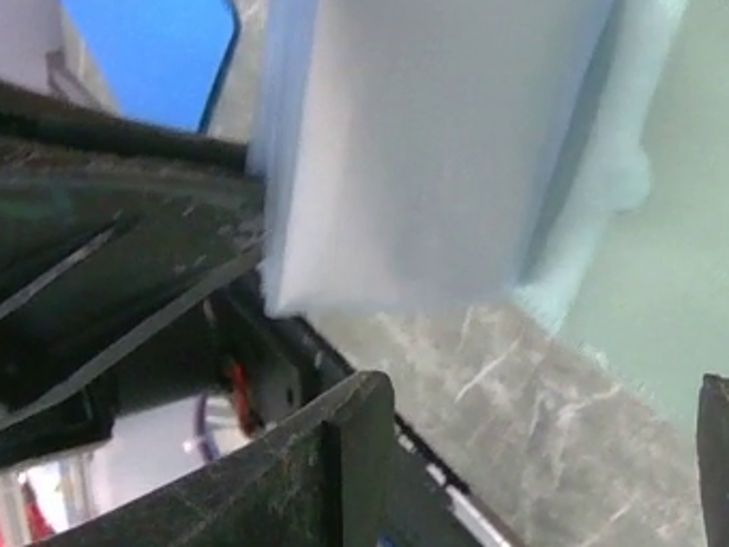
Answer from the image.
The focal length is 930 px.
Which one is more distant from the lens: the spot at 605,97 or the spot at 164,93?
[A] the spot at 605,97
[B] the spot at 164,93
-> [B]
Can you see whether the spot at 599,187 or the spot at 288,515 is farther from the camera?
[A] the spot at 288,515
[B] the spot at 599,187
-> [B]
Quick one: depth of the spot at 667,129?
[A] 0.206m
[B] 0.350m
-> [A]
How much distance separates the camera from the spot at 481,222?
[A] 0.221m
[B] 0.319m
-> [A]
What's the z-distance of the spot at 129,292 from the camera?
[A] 0.055m
[B] 0.112m
[C] 0.027m
[D] 0.227m
-> [D]
How much is the distance from the spot at 599,187 to the spot at 481,222?
[A] 0.014m
[B] 0.007m
[C] 0.031m
-> [C]
The spot at 164,93 from the spot at 605,97, distance?
[A] 0.201m
[B] 0.351m
-> [B]
